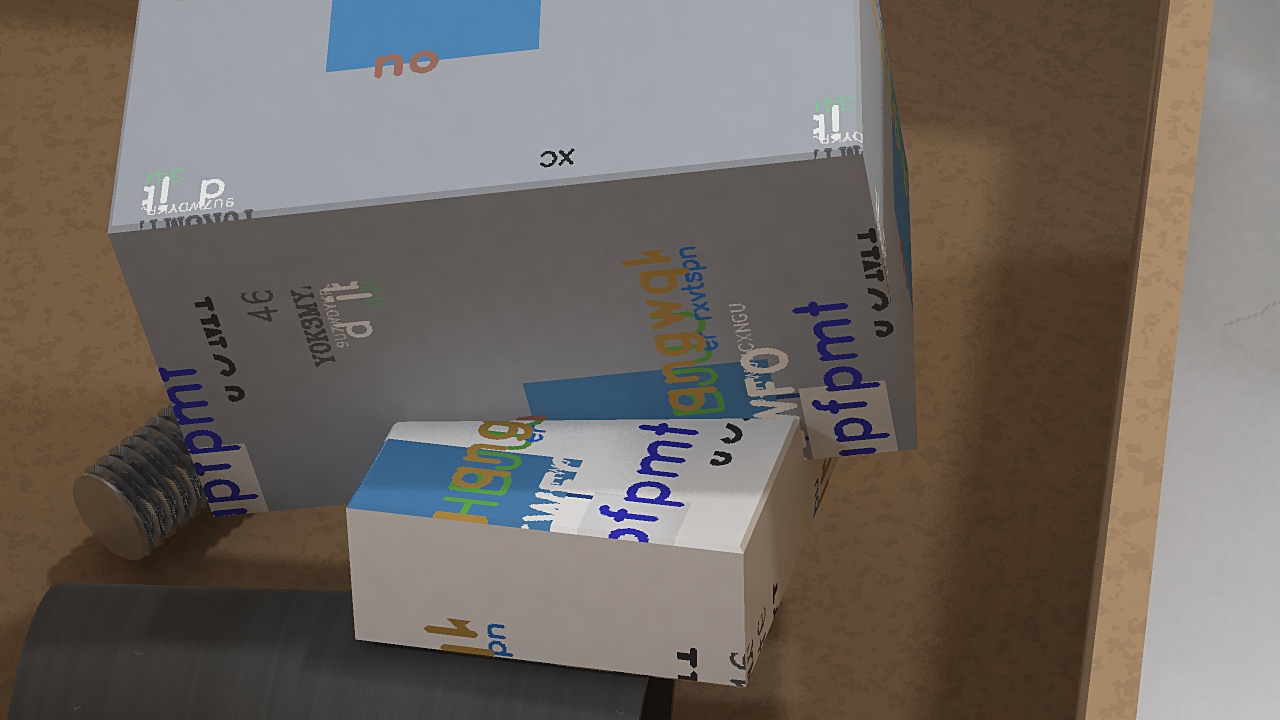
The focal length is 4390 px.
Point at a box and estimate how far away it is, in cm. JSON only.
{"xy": [510, 224], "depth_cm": 69.5}
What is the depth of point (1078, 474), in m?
0.840
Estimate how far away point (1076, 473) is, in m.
0.840
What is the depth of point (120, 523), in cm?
80.7
